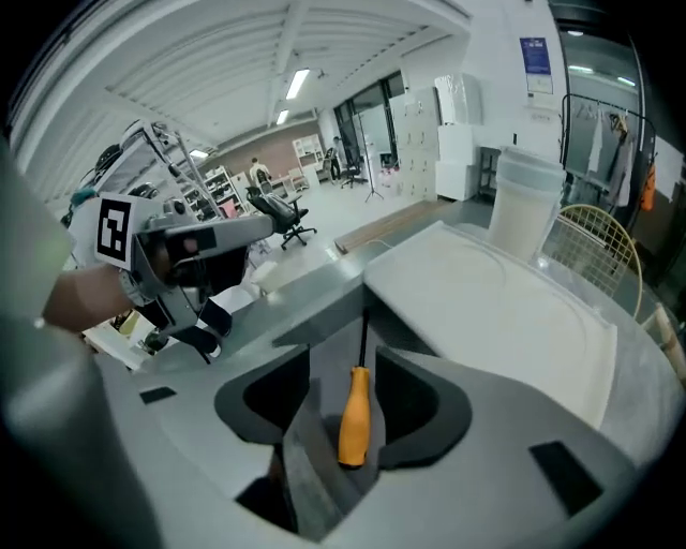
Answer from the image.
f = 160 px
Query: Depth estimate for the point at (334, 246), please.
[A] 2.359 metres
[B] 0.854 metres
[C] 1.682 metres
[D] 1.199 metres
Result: [A]
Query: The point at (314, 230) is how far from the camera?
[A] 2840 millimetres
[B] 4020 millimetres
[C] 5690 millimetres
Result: [A]
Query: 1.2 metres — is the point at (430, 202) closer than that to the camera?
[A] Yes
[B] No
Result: [B]
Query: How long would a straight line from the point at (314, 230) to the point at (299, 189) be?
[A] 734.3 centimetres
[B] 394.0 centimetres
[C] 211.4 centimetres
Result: [B]
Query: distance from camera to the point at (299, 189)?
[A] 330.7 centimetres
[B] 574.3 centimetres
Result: [B]
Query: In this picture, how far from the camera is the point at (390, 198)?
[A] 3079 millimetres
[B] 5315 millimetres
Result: [A]
